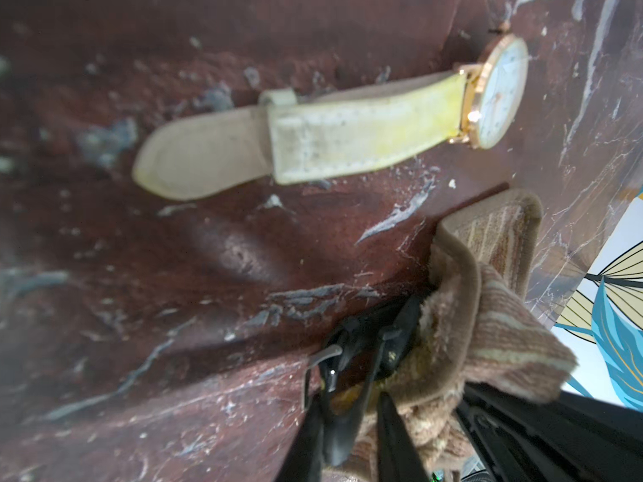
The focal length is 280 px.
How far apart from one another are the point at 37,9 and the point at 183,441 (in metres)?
0.109

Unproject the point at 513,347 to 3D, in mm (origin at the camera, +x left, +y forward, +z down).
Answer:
(-67, 91, 35)

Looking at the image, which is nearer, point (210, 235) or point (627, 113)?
point (210, 235)

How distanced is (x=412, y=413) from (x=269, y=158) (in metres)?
0.098

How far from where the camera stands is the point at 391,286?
122mm

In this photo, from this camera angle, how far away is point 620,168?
22.1 centimetres

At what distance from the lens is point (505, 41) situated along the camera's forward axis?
3.01 inches

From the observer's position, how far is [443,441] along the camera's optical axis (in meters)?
0.109

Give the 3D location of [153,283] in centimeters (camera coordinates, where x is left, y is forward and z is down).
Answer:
(3.9, 7.1, 0.9)

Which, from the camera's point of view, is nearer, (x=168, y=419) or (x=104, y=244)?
(x=104, y=244)

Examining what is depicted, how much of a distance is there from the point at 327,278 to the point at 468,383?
6.7 cm

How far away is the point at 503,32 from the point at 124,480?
17.2 cm

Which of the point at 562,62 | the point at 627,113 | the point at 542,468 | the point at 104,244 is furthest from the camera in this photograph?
the point at 627,113

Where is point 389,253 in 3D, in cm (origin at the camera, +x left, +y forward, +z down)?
(-2.8, 11.1, 0.5)

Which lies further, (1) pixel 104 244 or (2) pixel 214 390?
(2) pixel 214 390

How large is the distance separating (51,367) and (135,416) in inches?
1.09

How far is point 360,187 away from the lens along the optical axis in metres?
0.089

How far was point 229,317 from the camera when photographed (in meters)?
0.086

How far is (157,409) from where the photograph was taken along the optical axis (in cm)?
8.8

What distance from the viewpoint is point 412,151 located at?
7.1cm

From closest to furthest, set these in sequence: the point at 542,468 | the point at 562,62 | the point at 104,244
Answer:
1. the point at 104,244
2. the point at 542,468
3. the point at 562,62

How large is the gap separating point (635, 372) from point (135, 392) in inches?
23.11

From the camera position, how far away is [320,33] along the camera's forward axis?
0.064m
